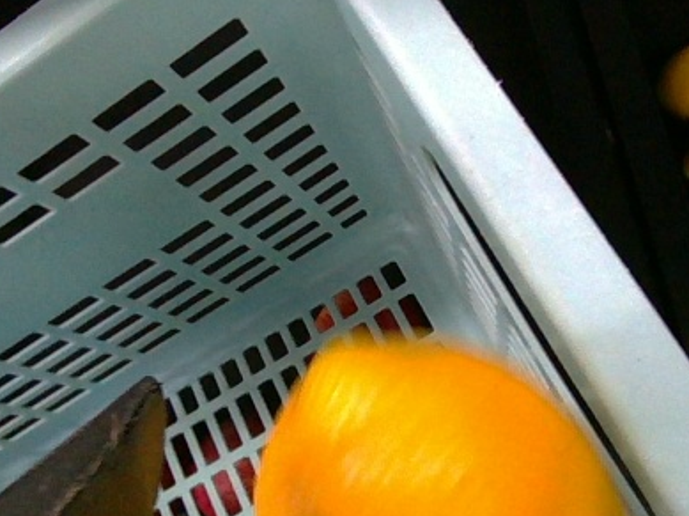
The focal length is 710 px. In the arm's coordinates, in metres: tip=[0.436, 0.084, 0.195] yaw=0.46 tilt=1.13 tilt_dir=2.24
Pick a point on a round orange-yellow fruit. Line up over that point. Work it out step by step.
Round orange-yellow fruit: pixel (445, 515)
Where the gripper would land: (502, 477)
Offset right in the picture ≈ -0.010 m
Offset up in the picture ≈ -0.007 m
Picture right, in the arm's axes = (cos(yaw), sin(yaw)) = (cos(0.46), sin(0.46)) = (0.896, 0.444)
Picture up, in the arm's axes = (-sin(yaw), cos(yaw)) = (-0.444, 0.896)
Move = offset right · picture right + offset up · picture up = -0.010 · (0.896, 0.444) + (-0.007) · (-0.444, 0.896) = (-0.006, -0.011) m
Goal = tip + move = (0.436, 0.084) + (-0.006, -0.011) = (0.430, 0.073) m
Distance to move = √((-0.006)² + (-0.011)²) = 0.013 m
Lined up to begin with (within 0.02 m)? 0.013 < 0.02, so yes
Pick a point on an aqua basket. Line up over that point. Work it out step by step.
Aqua basket: pixel (518, 188)
Where the gripper would land: (502, 477)
Offset right in the picture ≈ 0.012 m
Offset up in the picture ≈ 0.049 m
Picture right, in the arm's axes = (cos(yaw), sin(yaw)) = (cos(0.46), sin(0.46)) = (0.896, 0.444)
Picture up, in the arm's axes = (-sin(yaw), cos(yaw)) = (-0.444, 0.896)
Move = offset right · picture right + offset up · picture up = 0.012 · (0.896, 0.444) + 0.049 · (-0.444, 0.896) = (-0.011, 0.049) m
Goal = tip + move = (0.436, 0.084) + (-0.011, 0.049) = (0.425, 0.133) m
Distance to move = √((-0.011)² + 0.049²) = 0.050 m
Lined up to begin with (within 0.02 m)? 0.050 ≥ 0.02, so no
